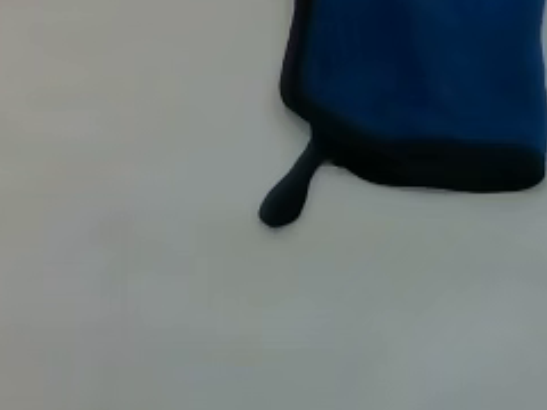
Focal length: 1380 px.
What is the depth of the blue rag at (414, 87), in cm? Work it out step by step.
True span ≈ 11.1 cm
Edge pixels: (280, 83), (544, 91)
Span in pixels = √((544 − 280)² + (91 − 83)²) = 264 px
Depth = focal length × true span ÷ span in pixels = 1380 × 11.1 ÷ 264 = 58.0 cm
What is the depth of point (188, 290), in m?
0.543
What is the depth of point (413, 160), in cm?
56.5
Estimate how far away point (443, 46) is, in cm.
58.4
